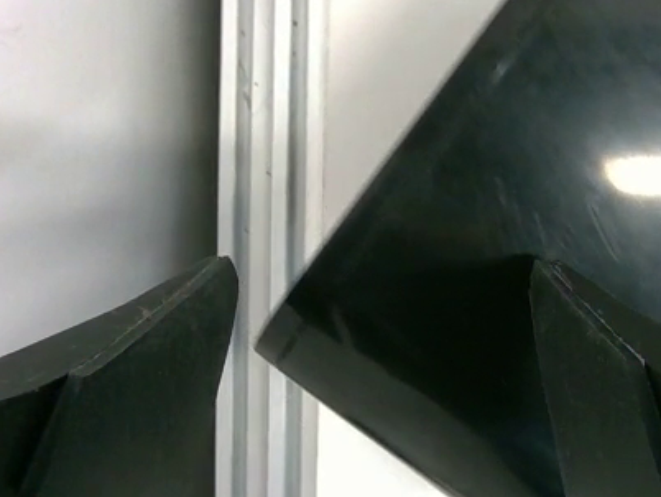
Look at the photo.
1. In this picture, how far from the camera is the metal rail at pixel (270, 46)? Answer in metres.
About 0.367 metres.
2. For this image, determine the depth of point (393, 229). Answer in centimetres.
Looks like 15.4 centimetres.
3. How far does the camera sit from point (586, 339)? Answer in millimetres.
Looks like 101 millimetres.
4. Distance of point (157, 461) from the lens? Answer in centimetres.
Approximately 11.0 centimetres.
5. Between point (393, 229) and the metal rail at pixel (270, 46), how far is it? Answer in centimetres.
roughly 24.5 centimetres
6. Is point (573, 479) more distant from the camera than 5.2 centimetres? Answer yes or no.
Yes
